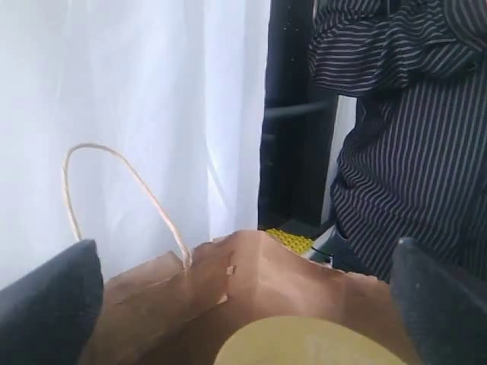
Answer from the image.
[request] The bag @ x=171, y=309 is the target. How far do I shift sideways and vertically to align? Report lengths in cm.
[reply] left by 4.7 cm, down by 10.0 cm
[request] Is the paper loop handle sitting left or right of the fingertips?
[reply] left
[request] How far ahead of the fingertips, in the direction they point, is the bag @ x=171, y=309? Report lengths in cm.
[reply] 9.3 cm
[request] How much further along its pointing direction must the tool tip go to reach the level of the paper loop handle? Report lengths in cm.
[reply] 10.4 cm
